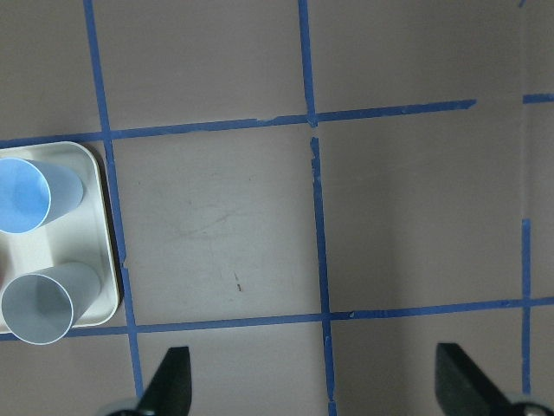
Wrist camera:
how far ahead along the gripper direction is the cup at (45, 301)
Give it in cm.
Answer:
29.5
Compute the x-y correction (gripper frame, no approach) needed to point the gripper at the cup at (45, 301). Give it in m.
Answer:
0.286 left, then 0.083 down
